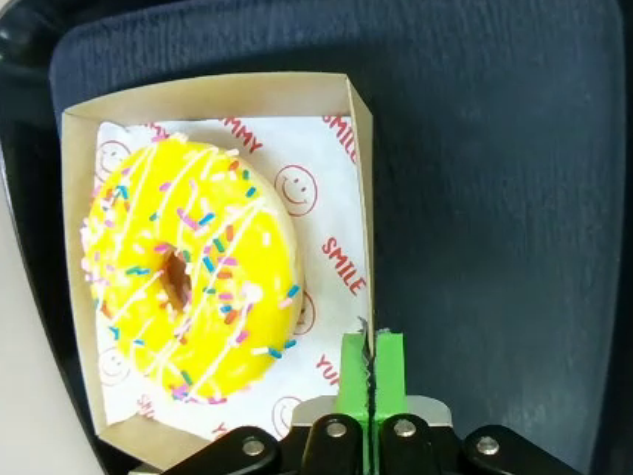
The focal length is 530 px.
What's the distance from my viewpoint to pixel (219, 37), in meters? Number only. 0.202
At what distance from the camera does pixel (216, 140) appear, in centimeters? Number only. 18.0
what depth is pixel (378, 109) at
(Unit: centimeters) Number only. 20.4
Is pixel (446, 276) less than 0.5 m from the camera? Yes
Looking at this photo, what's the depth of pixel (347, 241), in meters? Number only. 0.173
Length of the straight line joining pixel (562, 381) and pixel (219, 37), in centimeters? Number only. 22.1
